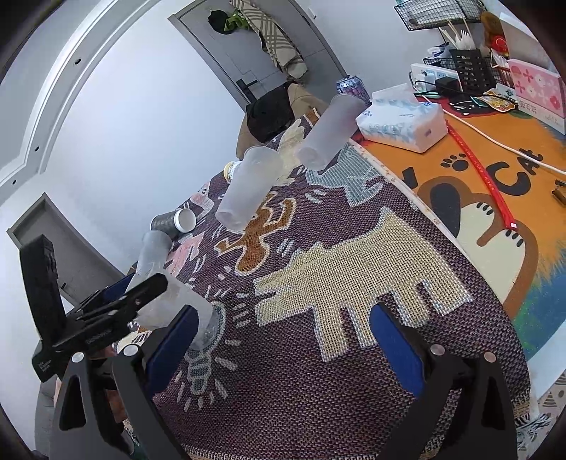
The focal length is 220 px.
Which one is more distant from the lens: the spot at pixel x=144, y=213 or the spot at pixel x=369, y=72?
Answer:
the spot at pixel x=144, y=213
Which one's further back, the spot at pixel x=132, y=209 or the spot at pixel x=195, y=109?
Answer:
the spot at pixel x=132, y=209
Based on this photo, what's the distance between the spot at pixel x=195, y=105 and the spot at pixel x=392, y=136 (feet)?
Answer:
about 5.8ft
